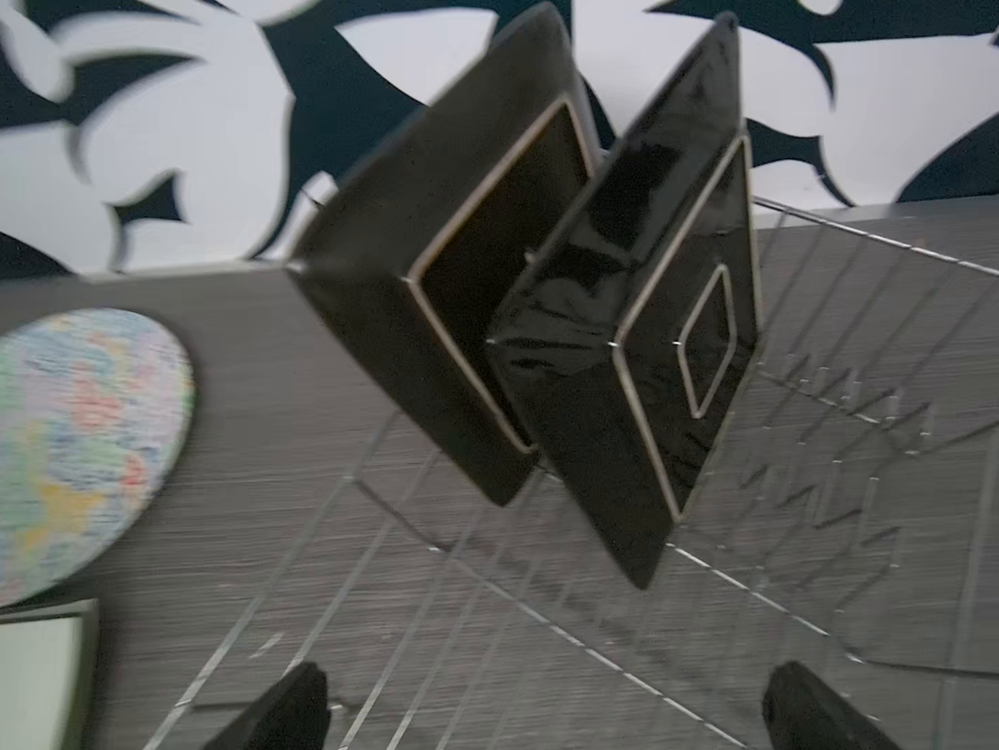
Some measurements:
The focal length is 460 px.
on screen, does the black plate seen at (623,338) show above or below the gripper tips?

above

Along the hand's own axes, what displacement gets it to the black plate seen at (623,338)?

30 millimeters right, 33 millimeters up, 111 millimeters forward

